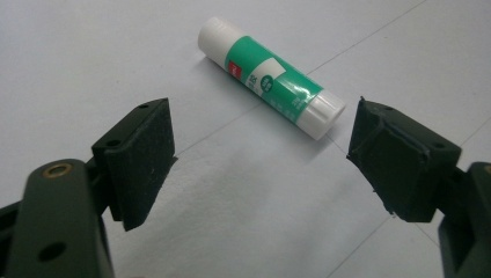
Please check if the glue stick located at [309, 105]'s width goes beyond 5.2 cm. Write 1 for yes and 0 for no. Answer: 0
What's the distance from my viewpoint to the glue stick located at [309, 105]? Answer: 0.129 m.
